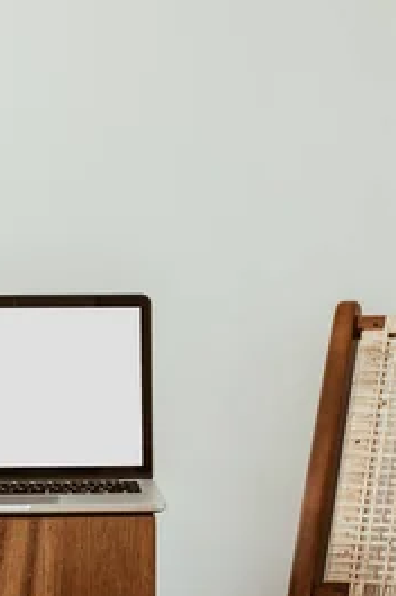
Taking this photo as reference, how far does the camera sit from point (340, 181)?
1924 millimetres

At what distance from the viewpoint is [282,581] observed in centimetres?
190

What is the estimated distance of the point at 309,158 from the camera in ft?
6.30

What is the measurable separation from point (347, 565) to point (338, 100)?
67 cm

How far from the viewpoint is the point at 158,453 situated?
74.6 inches

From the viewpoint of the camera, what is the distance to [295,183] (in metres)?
1.92

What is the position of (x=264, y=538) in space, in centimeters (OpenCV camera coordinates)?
(9, 34, 190)

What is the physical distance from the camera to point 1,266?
1.88 meters

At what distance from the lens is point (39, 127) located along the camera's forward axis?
1895mm

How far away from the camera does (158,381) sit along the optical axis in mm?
1895

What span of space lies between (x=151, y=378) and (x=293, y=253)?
0.30 meters

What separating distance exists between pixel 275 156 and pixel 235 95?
0.10 m

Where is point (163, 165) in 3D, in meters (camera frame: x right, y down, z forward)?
(-0.05, -0.18, 1.90)

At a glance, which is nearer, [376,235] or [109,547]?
[109,547]

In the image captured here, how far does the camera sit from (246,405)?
1.91m

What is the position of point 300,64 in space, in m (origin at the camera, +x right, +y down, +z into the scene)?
(0.14, -0.32, 1.92)

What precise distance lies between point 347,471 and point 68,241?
52 cm

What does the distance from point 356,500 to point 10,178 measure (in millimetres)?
661

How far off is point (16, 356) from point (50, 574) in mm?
405
